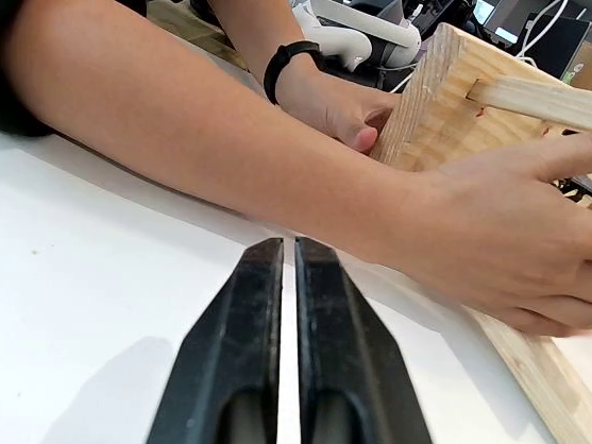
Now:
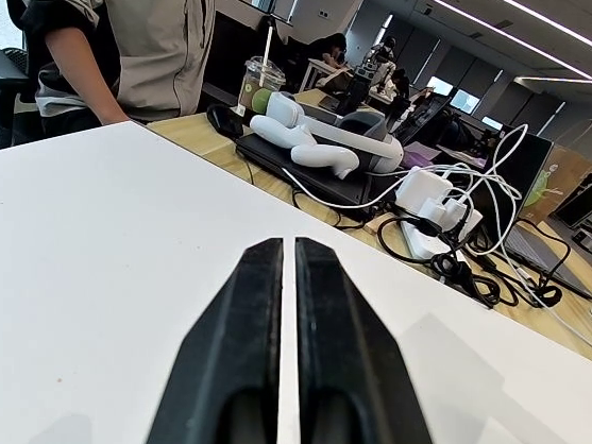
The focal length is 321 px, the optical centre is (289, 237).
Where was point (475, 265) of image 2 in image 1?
hidden
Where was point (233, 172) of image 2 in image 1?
[226, 60]
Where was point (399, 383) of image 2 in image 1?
on the gripper
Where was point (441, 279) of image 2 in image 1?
hidden
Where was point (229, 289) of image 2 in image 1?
on the gripper
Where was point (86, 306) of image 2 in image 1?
[64, 174]
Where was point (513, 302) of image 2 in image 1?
hidden
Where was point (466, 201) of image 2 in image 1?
hidden
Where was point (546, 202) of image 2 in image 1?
hidden
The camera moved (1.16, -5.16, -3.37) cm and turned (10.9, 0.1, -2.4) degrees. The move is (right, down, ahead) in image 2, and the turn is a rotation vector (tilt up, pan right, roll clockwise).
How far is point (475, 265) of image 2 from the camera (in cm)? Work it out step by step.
In image 1: hidden, so can't triangulate
Estimated depth ≈ 61.1 cm
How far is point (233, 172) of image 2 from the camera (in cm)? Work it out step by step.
In image 1: (226, 60)
Lens distortion: small
Corrected for the turn = (226, 60) rotated by (-10.9, -0.1, 2.4) degrees = (236, 131)
Shift in y = 131 - 172 = -41 px
Pixels from centre = 131 - 237 = -106 px
Depth = (focal length × move down - pixels from centre × move ahead) / shift = (321 × (-5.16) - (-106) × (-3.37)) / (-41) = (-1656.36 - 357.22) / (-41) = -2013.58 / (-41) = 49.1 cm
